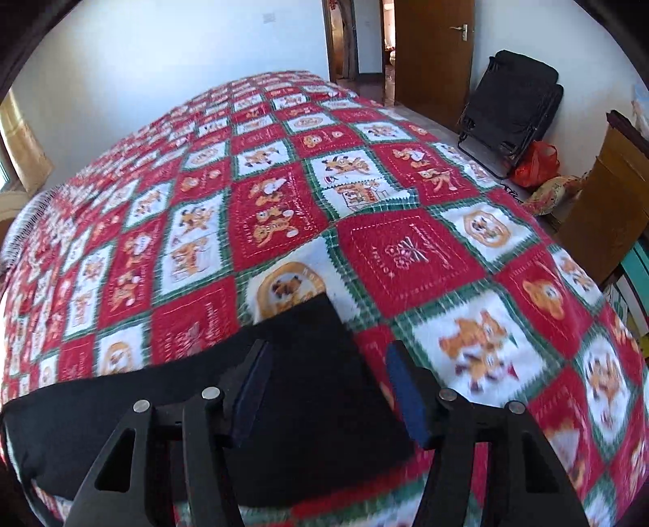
Question: What is the depth value of point x=390, y=161? Round it.
Answer: 29 centimetres

Question: Find the depth of point x=354, y=390. Round it.
Answer: 14 centimetres

Question: What's the camera's distance to point x=209, y=98? Round it.
Answer: 74 centimetres

